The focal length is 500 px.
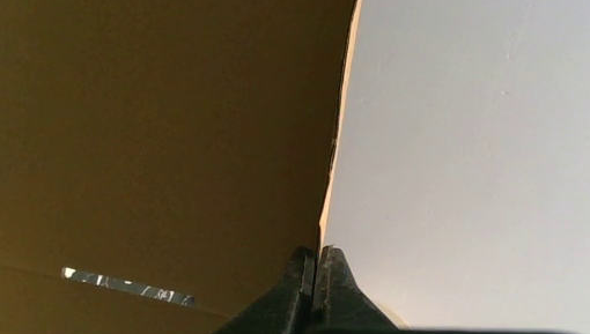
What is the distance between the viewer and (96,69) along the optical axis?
6.90 inches

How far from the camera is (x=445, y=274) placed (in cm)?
63.1

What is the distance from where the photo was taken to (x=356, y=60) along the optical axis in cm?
58.6

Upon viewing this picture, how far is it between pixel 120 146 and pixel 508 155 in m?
0.512

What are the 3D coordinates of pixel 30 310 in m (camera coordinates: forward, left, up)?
(0.190, 0.096, -0.053)

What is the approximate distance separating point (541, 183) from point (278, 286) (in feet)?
1.848

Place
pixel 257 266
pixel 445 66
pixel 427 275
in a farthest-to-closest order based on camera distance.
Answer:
pixel 427 275 > pixel 445 66 > pixel 257 266

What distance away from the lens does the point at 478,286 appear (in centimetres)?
62.7

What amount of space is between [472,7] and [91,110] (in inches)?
19.01

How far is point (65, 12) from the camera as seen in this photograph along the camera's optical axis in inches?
6.91

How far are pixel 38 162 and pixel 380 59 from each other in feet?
1.499

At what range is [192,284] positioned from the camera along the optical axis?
0.170m

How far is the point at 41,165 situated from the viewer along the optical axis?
0.182 meters

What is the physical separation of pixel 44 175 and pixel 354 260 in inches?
20.09

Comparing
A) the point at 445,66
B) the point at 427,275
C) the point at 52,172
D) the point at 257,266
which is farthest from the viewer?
the point at 427,275

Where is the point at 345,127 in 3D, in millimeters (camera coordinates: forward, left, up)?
(607, -62, 47)

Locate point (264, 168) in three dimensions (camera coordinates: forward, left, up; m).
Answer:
(0.159, 0.009, -0.001)

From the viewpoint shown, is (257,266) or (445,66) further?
(445,66)

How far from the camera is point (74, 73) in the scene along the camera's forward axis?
6.95 inches

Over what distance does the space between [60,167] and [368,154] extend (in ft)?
1.517

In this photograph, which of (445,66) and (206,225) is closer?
(206,225)

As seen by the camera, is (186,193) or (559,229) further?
(559,229)

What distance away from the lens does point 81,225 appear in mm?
182
